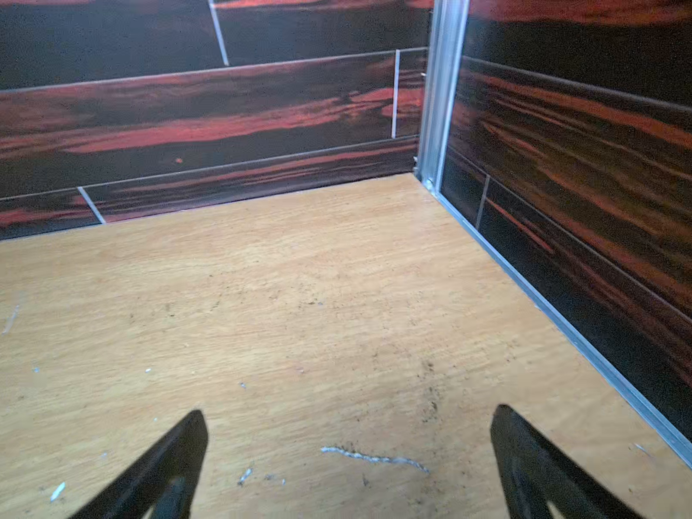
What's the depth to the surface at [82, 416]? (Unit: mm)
201 mm
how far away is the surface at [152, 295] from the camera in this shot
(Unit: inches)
11.3 in
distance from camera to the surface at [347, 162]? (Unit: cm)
46.5 cm
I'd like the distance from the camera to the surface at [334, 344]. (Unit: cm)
23.3 cm
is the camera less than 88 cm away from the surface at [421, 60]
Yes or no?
Yes
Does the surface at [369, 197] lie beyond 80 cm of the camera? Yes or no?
No
